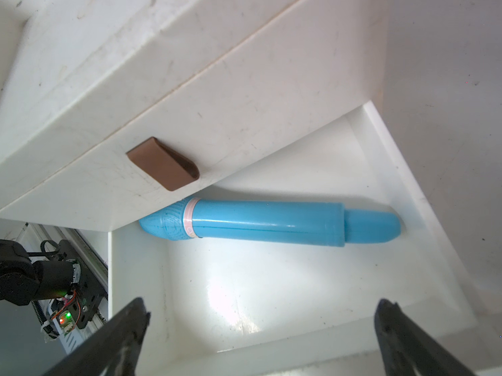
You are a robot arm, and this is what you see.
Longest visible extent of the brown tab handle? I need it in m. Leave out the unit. 0.035
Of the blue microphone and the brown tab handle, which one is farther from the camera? blue microphone
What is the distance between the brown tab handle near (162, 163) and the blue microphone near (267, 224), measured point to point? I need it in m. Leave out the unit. 0.095
